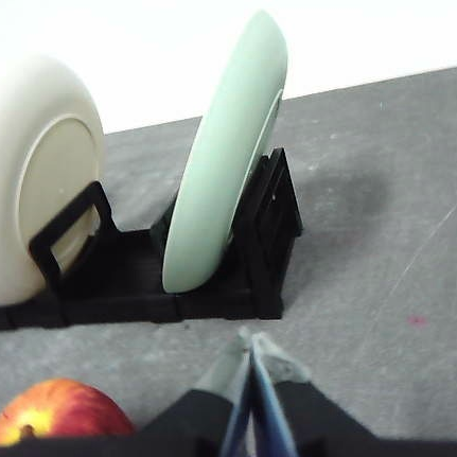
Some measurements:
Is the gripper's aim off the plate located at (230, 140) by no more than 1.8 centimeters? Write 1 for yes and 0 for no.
0

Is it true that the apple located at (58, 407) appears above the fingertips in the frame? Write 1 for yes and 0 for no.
0

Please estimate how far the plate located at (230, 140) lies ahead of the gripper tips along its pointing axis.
approx. 13.7 centimeters

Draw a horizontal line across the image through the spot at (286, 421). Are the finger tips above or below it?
above

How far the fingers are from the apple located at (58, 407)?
approx. 13.5 centimeters

